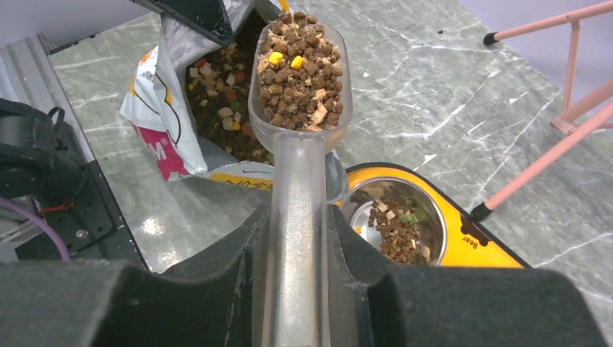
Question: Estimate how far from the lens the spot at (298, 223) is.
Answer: about 12.7cm

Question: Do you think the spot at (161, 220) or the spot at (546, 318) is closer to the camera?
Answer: the spot at (546, 318)

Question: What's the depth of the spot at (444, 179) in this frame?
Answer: about 47.0cm

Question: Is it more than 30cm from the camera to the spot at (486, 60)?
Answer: yes

